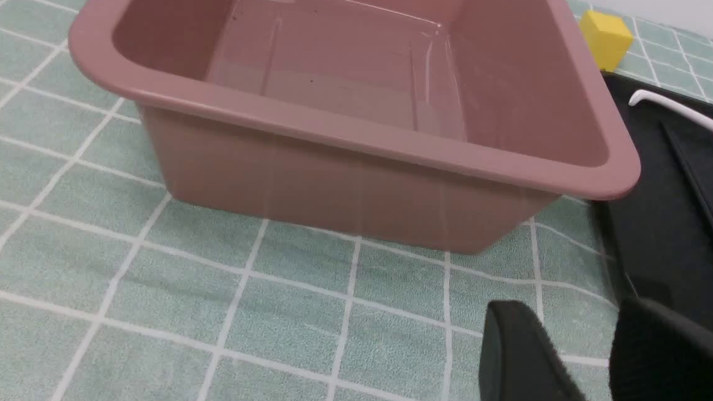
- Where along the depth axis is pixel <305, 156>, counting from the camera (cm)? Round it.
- Close to 22 cm.
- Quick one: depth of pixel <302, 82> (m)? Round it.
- 0.36 m or so.
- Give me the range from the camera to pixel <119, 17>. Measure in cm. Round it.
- Its depth is about 20 cm.
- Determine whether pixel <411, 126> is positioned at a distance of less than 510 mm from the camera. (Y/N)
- Y
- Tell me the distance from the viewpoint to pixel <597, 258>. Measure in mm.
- Roughly 318 mm.
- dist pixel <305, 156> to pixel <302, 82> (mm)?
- That's roughly 147 mm.
